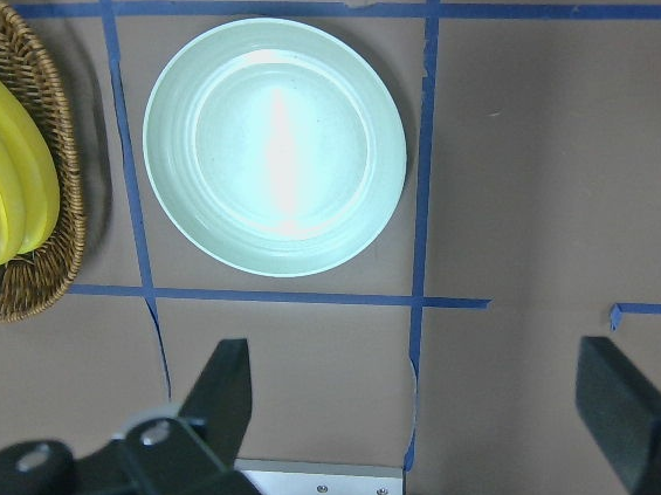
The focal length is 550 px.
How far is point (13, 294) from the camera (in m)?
0.46
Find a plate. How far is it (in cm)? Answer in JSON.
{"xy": [274, 141], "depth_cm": 42.1}
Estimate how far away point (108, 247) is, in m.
0.47
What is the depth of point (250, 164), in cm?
42.9
